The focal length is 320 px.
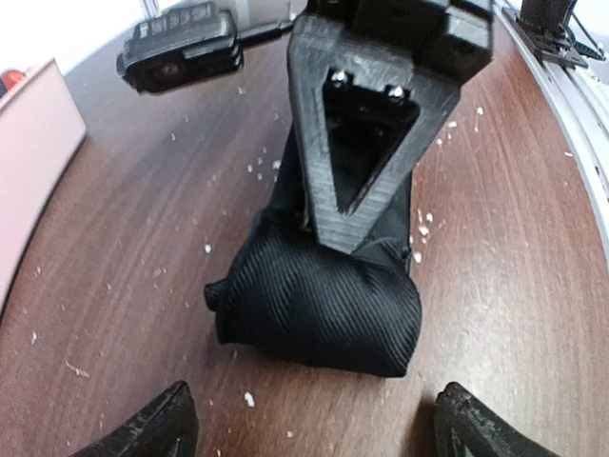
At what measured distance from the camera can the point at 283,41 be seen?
0.291m

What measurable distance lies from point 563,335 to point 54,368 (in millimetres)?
234

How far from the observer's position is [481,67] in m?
0.090

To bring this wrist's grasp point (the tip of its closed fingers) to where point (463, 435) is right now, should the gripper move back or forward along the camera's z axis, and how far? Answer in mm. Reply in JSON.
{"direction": "back", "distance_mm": 21}

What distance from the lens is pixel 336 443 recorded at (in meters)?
0.094

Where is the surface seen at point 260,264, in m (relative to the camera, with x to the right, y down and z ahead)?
(-0.015, 0.007, 0.087)

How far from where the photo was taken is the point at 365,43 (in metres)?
0.100

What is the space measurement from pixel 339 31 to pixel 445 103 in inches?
1.83

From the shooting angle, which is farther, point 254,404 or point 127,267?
point 127,267

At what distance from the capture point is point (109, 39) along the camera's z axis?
1.636 ft

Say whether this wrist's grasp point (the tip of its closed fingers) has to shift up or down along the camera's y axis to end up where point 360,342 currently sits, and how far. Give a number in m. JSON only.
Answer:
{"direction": "up", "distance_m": 0.024}

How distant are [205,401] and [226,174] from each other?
12.0cm

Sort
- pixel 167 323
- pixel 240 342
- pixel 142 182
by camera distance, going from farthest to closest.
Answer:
pixel 142 182
pixel 167 323
pixel 240 342

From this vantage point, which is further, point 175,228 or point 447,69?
point 175,228

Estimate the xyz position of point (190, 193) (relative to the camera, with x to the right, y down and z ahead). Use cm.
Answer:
(-6.8, -2.5, 16.9)

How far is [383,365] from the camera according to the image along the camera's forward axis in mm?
89

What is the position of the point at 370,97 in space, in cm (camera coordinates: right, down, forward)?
(2.1, -5.1, 10.7)

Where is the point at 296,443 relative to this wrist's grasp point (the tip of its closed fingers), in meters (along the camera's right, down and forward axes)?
(-0.007, 0.017, 0.002)

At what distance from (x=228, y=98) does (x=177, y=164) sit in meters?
0.076

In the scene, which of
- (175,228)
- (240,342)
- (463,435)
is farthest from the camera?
(175,228)

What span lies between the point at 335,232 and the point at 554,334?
0.101 meters

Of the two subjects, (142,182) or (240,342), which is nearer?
(240,342)

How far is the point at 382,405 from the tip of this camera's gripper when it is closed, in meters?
0.024

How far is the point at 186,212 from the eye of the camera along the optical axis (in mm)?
161

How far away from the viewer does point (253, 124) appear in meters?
0.201

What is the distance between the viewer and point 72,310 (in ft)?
0.435

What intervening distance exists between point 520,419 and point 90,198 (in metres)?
0.262
